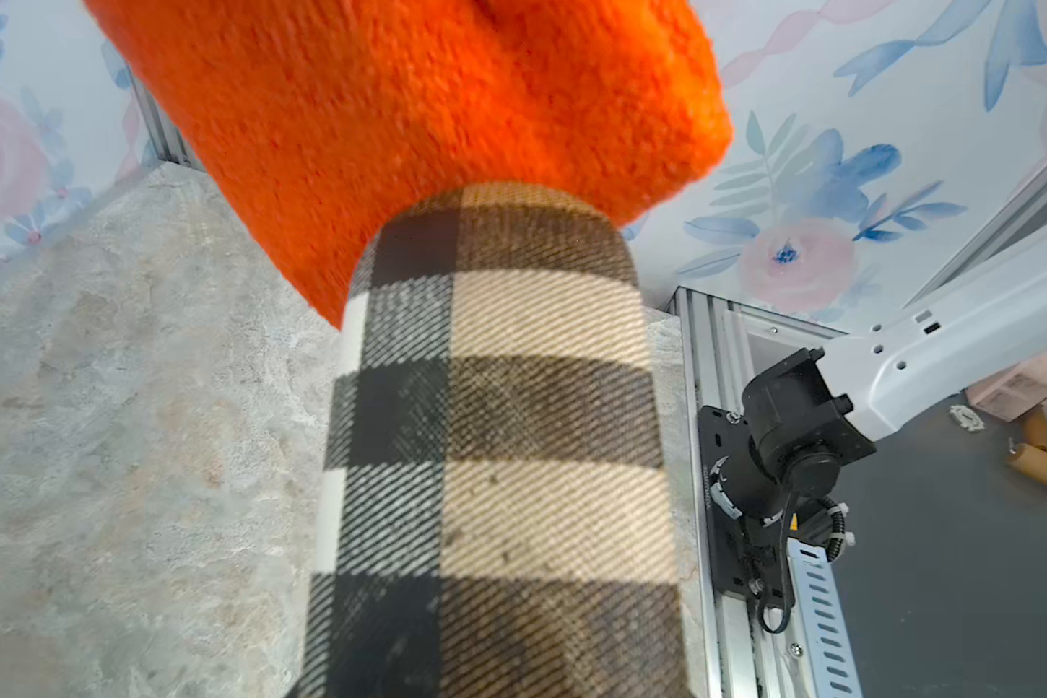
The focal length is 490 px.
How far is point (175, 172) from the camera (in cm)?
63.1
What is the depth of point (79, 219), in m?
0.551
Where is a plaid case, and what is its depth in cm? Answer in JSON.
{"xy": [498, 494], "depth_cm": 7.1}
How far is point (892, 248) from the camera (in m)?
0.589
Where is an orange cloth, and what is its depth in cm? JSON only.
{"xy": [409, 104], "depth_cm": 8.6}
